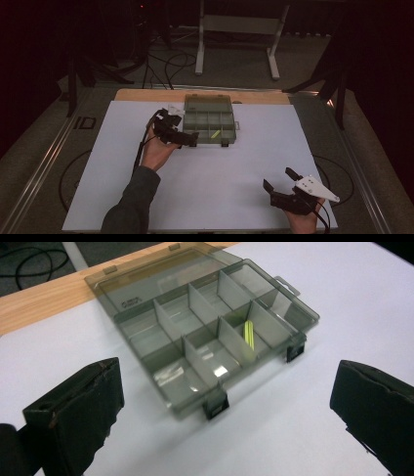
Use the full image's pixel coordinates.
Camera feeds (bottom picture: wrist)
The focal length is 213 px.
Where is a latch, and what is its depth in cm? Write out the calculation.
Position in the image: (217, 405)
Edges: (203, 409), (225, 394)
Size in pixels = sqrt((225 - 203)^2 + (409 - 394)^2) = 27 px
Physical size: about 2.6 cm
Depth = focal length * physical size / size in pixels = 213 * 2.6 / 27 = 20.5 cm
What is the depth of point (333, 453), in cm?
20.9
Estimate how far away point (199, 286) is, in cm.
27.3
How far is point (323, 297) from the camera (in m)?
0.317
